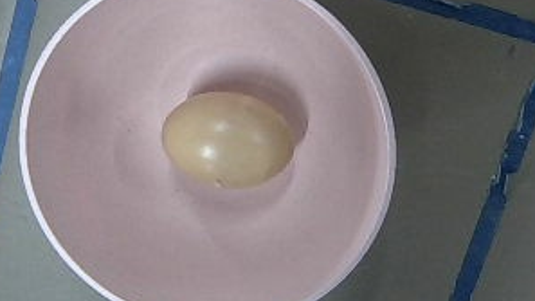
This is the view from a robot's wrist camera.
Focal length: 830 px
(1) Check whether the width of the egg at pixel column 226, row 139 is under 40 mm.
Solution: Nope.
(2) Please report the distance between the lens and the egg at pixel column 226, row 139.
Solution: 348 mm.
